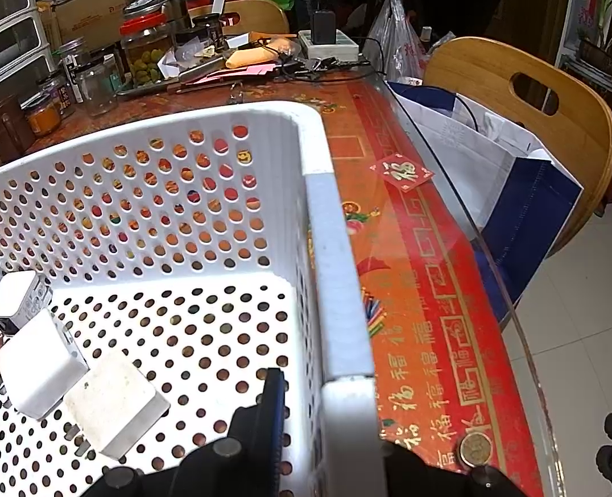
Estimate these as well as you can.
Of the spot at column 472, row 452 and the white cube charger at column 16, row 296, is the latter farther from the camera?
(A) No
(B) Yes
B
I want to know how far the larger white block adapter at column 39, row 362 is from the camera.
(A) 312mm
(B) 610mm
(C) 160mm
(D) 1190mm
C
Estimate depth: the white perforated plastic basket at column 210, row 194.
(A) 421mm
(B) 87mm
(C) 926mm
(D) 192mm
D
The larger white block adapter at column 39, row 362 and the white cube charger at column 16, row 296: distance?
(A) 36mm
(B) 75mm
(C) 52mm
B
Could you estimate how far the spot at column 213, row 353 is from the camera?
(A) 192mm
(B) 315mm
A
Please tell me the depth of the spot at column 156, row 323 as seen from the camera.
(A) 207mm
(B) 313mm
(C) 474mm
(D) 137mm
A
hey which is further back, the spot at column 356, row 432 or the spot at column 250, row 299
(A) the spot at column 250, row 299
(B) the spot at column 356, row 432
A
